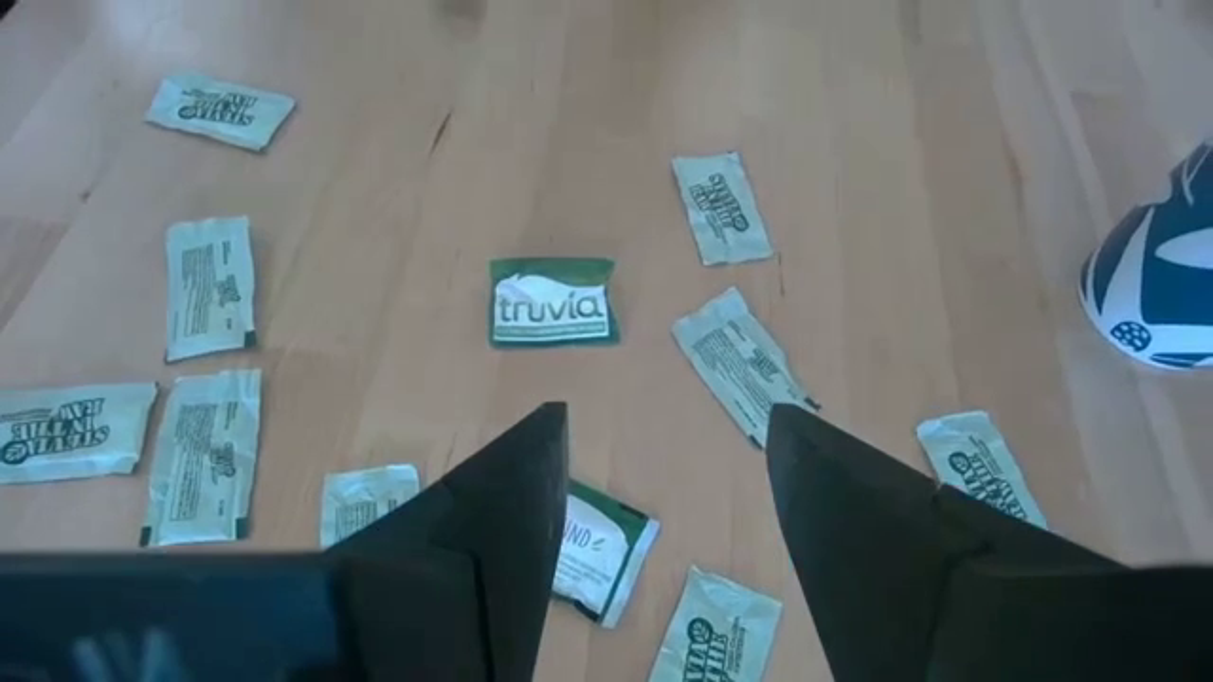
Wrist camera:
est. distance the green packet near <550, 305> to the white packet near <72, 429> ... 176 mm
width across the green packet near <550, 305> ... 49 mm
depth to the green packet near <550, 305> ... 252 mm
